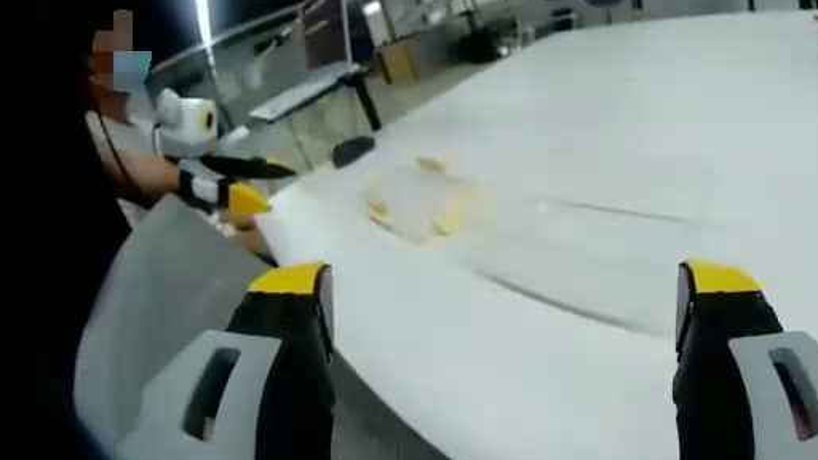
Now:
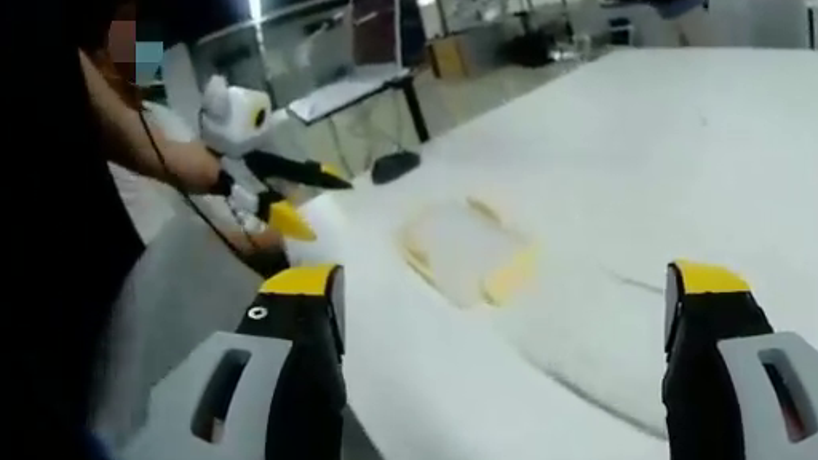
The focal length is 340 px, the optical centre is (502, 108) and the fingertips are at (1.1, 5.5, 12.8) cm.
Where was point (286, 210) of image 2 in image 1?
[245, 189]
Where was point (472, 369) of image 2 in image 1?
[429, 287]
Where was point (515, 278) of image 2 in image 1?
[465, 214]
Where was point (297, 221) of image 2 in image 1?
[257, 196]
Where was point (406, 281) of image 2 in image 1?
[367, 231]
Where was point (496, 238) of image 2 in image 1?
[446, 187]
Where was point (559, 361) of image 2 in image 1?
[507, 271]
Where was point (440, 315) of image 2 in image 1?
[398, 252]
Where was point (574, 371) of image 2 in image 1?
[521, 278]
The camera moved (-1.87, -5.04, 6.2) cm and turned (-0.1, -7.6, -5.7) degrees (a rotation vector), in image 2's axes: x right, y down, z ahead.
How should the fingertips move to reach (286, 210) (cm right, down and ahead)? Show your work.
In image 1: (245, 189)
Lens distortion: too large to triangulate
Depth by eye ≈ 25.2 cm
Right of the camera ≈ -19.5 cm
Down from the camera ≈ 9.2 cm
From the fingertips = (right, down, depth) - fingertips = (-19.5, 9.2, 25.2) - (1.1, 5.5, 12.8) = (-20.6, 3.7, 12.4) cm
Between the fingers? no
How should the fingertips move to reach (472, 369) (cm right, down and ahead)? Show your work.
In image 1: (429, 287)
Lens distortion: too large to triangulate
Depth by eye ≈ 19.9 cm
Right of the camera ≈ -2.3 cm
Down from the camera ≈ 19.7 cm
From the fingertips = (right, down, depth) - fingertips = (-2.3, 19.7, 19.9) - (1.1, 5.5, 12.8) = (-3.4, 14.2, 7.1) cm
Between the fingers? no
